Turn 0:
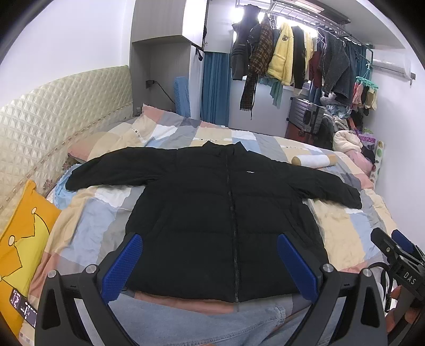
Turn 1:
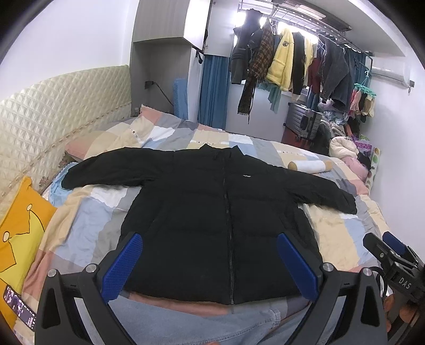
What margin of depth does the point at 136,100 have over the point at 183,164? About 59.5 cm
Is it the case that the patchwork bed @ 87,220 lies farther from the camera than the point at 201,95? No
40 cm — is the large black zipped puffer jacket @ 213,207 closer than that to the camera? No
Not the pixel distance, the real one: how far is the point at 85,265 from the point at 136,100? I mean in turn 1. About 145.3 cm
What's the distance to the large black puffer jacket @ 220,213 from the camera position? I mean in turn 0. About 46.9 cm
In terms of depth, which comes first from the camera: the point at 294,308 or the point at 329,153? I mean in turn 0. The point at 294,308
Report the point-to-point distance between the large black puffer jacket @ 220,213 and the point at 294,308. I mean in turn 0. About 34.6 cm
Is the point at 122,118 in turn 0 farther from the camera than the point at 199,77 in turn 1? No
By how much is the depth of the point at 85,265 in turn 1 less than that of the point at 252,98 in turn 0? 117.1 cm
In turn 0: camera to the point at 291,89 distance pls About 198.0 cm
